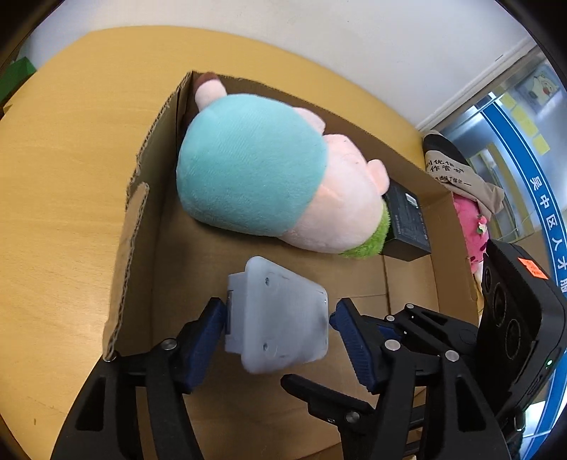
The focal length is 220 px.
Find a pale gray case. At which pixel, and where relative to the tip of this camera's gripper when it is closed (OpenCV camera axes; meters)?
(280, 315), offset (0.000, 0.007, -0.008)

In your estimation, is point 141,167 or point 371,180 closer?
point 141,167

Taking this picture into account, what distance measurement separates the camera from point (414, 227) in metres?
0.250

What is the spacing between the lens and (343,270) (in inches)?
8.96

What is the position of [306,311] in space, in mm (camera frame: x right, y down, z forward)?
(18, 47, 146)

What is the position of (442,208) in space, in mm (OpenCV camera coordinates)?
(308, -66, 326)

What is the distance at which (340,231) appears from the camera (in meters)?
0.156

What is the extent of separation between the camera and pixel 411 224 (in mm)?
248

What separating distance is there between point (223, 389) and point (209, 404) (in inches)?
0.72

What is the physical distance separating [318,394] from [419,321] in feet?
0.344

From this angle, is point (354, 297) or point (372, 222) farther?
point (354, 297)

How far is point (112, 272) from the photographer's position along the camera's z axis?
5.26 inches

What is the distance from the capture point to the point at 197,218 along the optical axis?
0.148 m

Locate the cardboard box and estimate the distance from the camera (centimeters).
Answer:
(141, 248), 11.3 centimeters

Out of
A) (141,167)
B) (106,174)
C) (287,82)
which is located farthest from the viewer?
(287,82)

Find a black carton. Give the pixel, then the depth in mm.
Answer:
(407, 226), 240 mm

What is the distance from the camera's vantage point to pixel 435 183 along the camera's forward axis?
0.287 metres

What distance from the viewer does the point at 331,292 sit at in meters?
0.210

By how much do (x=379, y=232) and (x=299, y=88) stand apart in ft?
1.196

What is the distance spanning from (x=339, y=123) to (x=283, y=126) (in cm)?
11.2

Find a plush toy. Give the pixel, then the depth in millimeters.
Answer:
(262, 177), 120 millimeters
